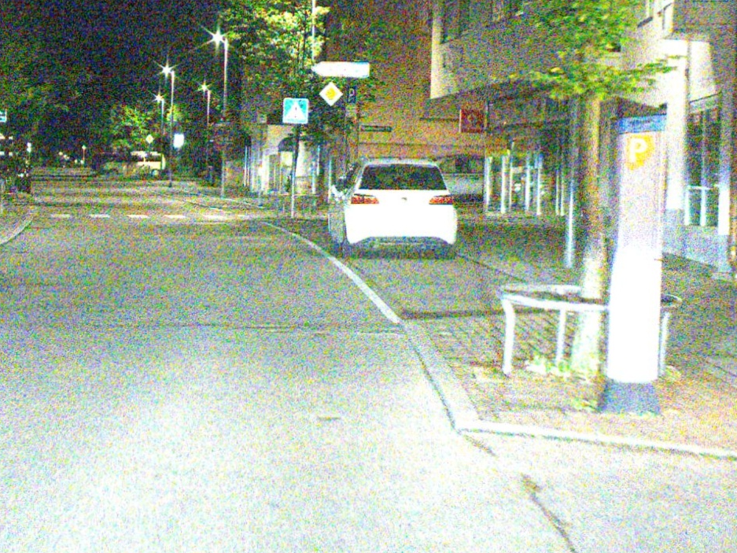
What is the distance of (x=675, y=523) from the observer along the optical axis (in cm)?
1190

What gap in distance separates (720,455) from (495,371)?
200 inches

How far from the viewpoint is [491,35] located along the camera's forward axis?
6377 centimetres

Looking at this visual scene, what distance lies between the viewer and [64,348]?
21.9 m

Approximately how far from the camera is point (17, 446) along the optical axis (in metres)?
14.6

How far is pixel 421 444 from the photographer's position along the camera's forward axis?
15.0 metres

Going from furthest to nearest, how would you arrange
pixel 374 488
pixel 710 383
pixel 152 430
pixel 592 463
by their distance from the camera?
pixel 710 383
pixel 152 430
pixel 592 463
pixel 374 488

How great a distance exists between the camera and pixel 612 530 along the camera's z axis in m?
11.6

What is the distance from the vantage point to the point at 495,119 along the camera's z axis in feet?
227

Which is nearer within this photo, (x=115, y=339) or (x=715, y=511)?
(x=715, y=511)

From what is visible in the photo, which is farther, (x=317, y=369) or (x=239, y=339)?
(x=239, y=339)

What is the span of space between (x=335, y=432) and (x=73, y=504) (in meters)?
3.40

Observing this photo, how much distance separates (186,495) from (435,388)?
580 centimetres

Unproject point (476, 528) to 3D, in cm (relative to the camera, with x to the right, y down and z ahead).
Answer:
(46, 108, 1170)

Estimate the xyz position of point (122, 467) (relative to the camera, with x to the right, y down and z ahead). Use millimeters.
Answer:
(-1264, 977, 13832)

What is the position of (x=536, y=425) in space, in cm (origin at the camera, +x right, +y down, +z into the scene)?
(97, 85, 1564)

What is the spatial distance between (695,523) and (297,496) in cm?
190

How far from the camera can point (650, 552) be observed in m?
11.1

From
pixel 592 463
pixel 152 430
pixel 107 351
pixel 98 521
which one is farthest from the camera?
pixel 107 351

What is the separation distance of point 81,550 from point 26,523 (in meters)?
0.85

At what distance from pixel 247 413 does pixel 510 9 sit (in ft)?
149

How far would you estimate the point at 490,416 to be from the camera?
1604cm

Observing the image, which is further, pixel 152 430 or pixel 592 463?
pixel 152 430
